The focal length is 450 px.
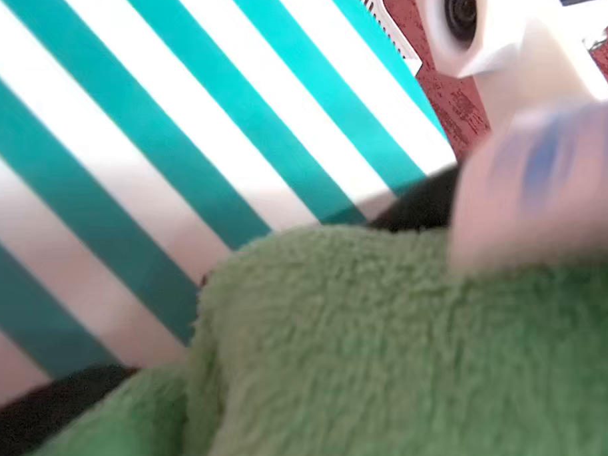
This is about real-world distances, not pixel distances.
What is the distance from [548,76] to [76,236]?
0.404 ft

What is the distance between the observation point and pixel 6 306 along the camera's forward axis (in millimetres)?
98

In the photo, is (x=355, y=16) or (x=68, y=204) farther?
(x=355, y=16)

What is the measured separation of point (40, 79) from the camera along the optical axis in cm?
10.8

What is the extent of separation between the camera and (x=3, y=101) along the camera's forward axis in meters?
0.105

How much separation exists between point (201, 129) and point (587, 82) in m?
0.101

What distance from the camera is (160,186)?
0.356ft

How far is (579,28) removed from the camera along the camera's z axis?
11.4 centimetres

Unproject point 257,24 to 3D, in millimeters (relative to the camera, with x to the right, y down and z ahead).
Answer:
(-10, -48, 121)

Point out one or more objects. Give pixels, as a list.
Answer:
- bunched green cloth (462, 446)

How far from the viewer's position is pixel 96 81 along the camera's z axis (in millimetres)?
110

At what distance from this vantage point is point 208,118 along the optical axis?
0.375ft

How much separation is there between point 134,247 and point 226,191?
0.86 inches

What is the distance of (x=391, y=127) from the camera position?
0.396ft

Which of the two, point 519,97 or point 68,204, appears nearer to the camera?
point 68,204

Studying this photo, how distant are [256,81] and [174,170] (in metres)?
0.029

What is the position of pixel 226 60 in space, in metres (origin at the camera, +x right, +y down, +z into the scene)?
(-0.017, -0.038, 0.118)
